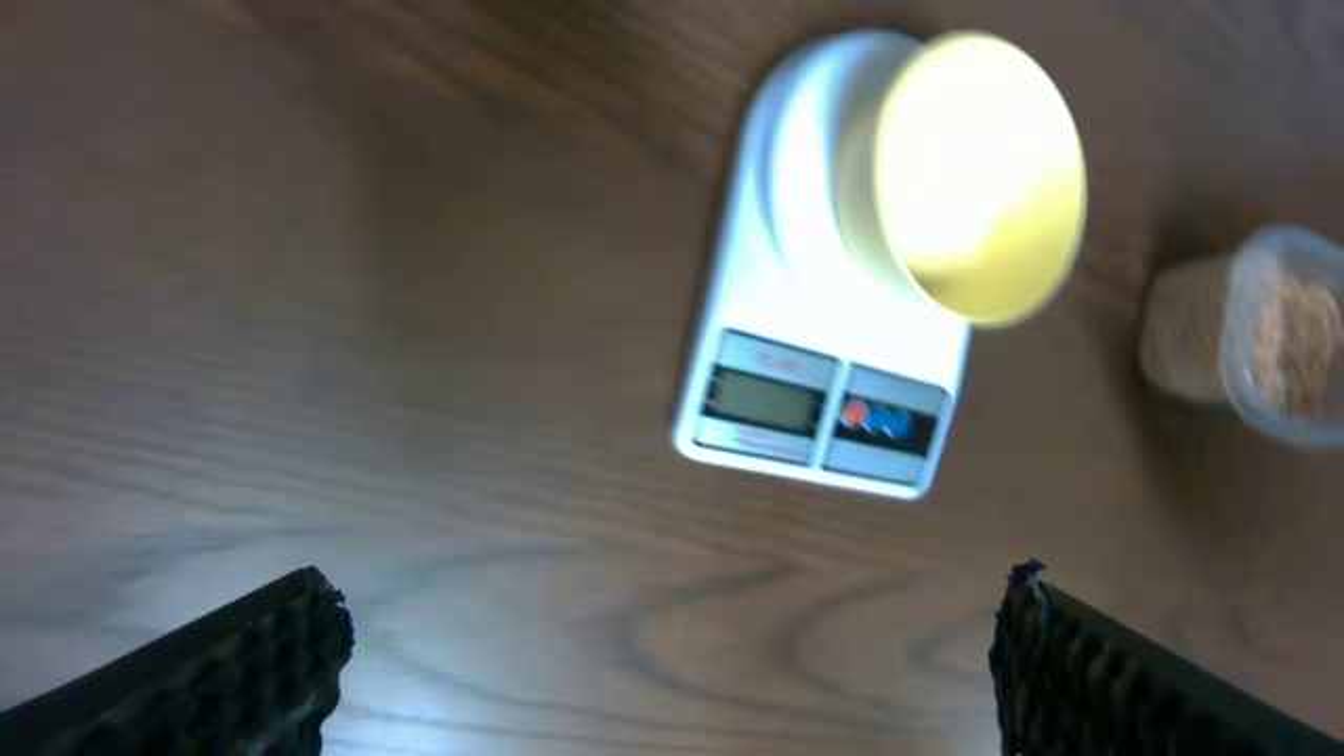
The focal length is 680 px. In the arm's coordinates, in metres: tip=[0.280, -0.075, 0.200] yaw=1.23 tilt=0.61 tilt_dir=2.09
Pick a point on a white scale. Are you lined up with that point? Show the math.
White scale: at (828, 358)
Spot straight below the gripper: (465, 453)
Offset right in the picture ≈ 0.166 m
Offset up in the picture ≈ 0.044 m
Picture right, in the arm's axes = (cos(yaw), sin(yaw)) = (cos(1.23), sin(1.23)) = (0.334, 0.942)
Picture up, in the arm's axes = (-sin(yaw), cos(yaw)) = (-0.942, 0.334)
Move = offset right * picture right + offset up * picture up = 0.166 * (0.334, 0.942) + 0.044 * (-0.942, 0.334) = (0.014, 0.171) m
Goal = tip + move = (0.280, -0.075) + (0.014, 0.171) = (0.294, 0.096) m
Distance to move = sqrt(0.014^2 + 0.171^2) = 0.172 m
Lined up (within 0.02 m)? 0.172 >= 0.02, so no
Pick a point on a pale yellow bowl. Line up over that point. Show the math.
Pale yellow bowl: at (962, 196)
Spot straight below the gripper: (465, 453)
Offset right in the picture ≈ 0.224 m
Offset up in the picture ≈ 0.123 m
Picture right, in the arm's axes = (cos(yaw), sin(yaw)) = (cos(1.23), sin(1.23)) = (0.334, 0.942)
Picture up, in the arm's axes = (-sin(yaw), cos(yaw)) = (-0.942, 0.334)
Move = offset right * picture right + offset up * picture up = 0.224 * (0.334, 0.942) + 0.123 * (-0.942, 0.334) = (-0.041, 0.252) m
Goal = tip + move = (0.280, -0.075) + (-0.041, 0.252) = (0.239, 0.177) m
Distance to move = sqrt((-0.041)^2 + 0.252^2) = 0.255 m
Already lined up (within 0.02 m)? 0.255 >= 0.02, so no
